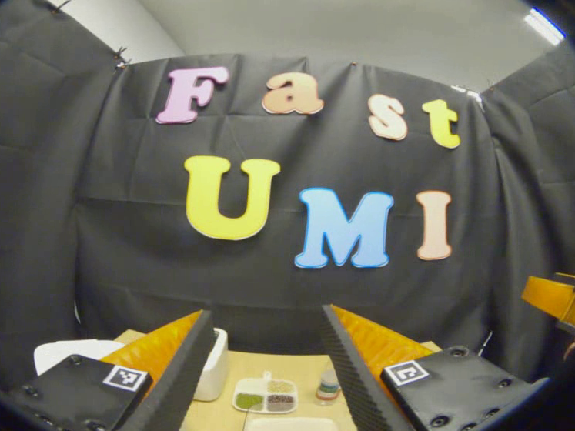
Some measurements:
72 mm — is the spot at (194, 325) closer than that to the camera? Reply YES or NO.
NO.
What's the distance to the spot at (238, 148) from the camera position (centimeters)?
89.6 cm, roughly.
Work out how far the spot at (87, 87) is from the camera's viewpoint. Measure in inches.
The depth is 27.3 in.
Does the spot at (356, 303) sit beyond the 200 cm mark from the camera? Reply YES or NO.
NO.
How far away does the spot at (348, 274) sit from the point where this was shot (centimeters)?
The spot at (348, 274) sits about 87.0 cm away.
